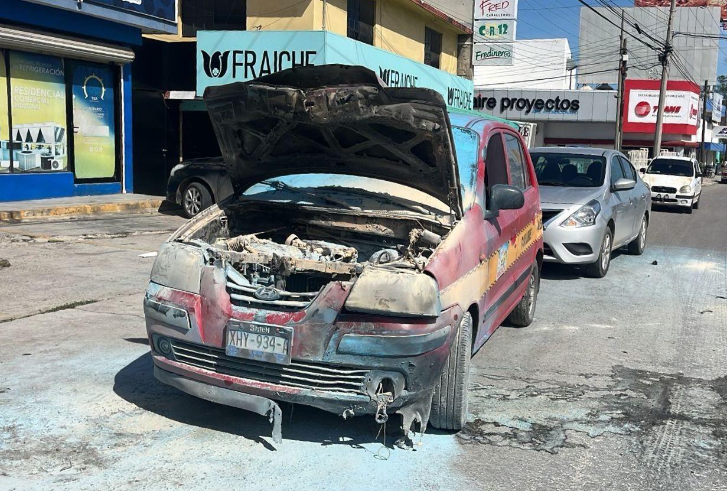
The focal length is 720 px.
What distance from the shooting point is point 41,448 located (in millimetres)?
3951

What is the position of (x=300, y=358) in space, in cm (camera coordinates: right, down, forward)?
(-33, 61, 383)

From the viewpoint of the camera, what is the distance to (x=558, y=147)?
11.2 metres

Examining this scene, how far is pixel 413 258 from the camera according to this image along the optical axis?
4.04 metres

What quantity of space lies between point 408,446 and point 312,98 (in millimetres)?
2205

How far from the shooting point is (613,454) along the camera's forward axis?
4156 mm

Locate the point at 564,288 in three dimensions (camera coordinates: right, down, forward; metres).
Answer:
(2.53, 0.53, 9.03)

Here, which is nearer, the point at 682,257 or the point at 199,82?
the point at 682,257

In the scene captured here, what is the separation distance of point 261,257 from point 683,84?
4870 centimetres

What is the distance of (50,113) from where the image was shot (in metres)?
14.5

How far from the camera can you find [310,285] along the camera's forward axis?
4492 millimetres

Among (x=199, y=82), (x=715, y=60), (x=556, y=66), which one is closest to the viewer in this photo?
(x=199, y=82)

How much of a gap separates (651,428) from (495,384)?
3.67 ft

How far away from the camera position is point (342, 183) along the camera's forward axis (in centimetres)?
535

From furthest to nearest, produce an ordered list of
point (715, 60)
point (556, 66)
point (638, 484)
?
point (715, 60), point (556, 66), point (638, 484)

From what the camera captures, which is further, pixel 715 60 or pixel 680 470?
pixel 715 60

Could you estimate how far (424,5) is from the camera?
21641 millimetres

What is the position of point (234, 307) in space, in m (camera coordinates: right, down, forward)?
(-0.72, 0.34, 3.99)

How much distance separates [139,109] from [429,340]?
16.5 meters

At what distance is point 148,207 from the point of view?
15.1 metres

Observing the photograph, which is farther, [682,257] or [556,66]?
[556,66]

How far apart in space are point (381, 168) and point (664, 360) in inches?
118

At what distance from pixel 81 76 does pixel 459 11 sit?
14.9 metres
